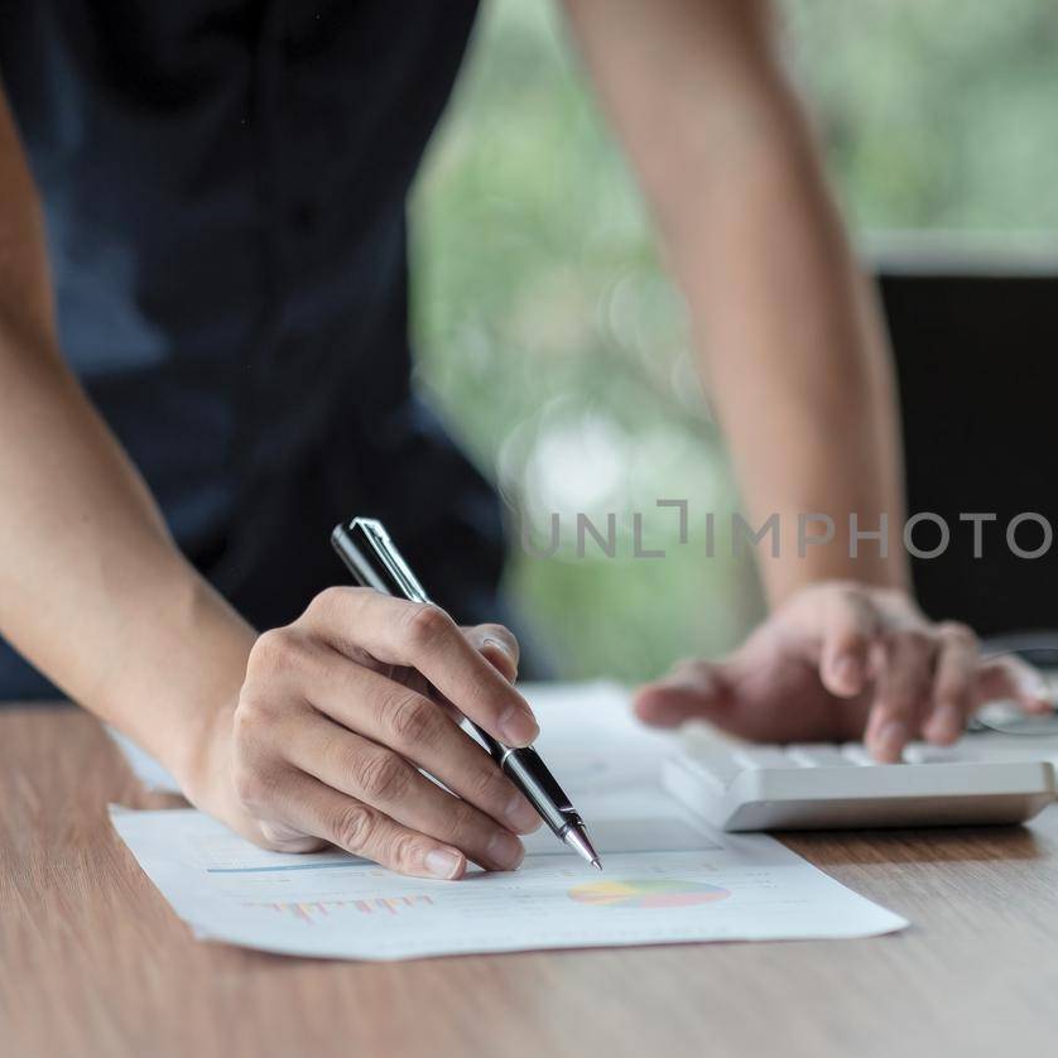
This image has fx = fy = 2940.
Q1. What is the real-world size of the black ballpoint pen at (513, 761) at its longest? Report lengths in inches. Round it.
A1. Along its longest axis, the black ballpoint pen at (513, 761) measures 6 in.

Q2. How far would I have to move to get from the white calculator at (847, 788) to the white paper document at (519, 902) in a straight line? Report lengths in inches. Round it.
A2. distance from the white calculator at (847, 788) to the white paper document at (519, 902) is roughly 6 in

